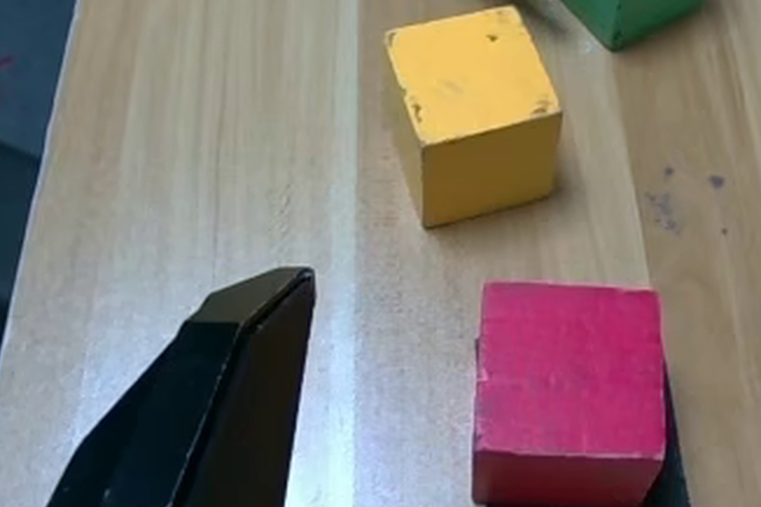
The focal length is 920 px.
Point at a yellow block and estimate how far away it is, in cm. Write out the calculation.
Position in the image: (477, 113)
Edges: (452, 20), (499, 206)
Apparent span = √((499 - 452)² + (206 - 20)²) = 192 px
Actual span ≈ 5.3 cm
Depth = focal length × actual span / apparent span = 920 × 5.3 / 192 = 25.4 cm
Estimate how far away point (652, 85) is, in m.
0.29
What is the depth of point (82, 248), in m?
0.25
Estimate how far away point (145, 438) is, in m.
0.09
